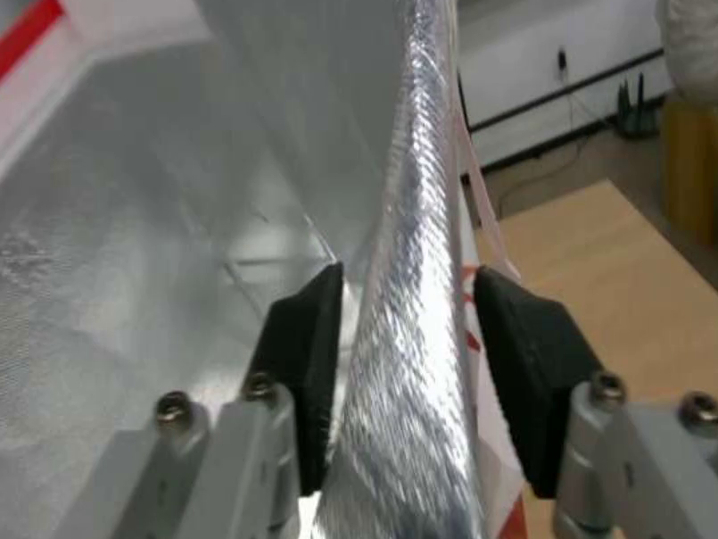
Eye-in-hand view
- further back: the spot at pixel x=680, y=116 or the spot at pixel x=618, y=288: the spot at pixel x=680, y=116
- further back: the spot at pixel x=597, y=111 or the spot at pixel x=661, y=176: the spot at pixel x=597, y=111
- further back: the spot at pixel x=560, y=33 or the spot at pixel x=677, y=330: the spot at pixel x=560, y=33
- the spot at pixel x=604, y=94 distance from lens: 2.64 m
- the spot at pixel x=604, y=94 ↔ the spot at pixel x=661, y=176 distance: 0.72 m
- Distance (the spot at pixel x=680, y=116, the spot at pixel x=560, y=33): 1.14 m
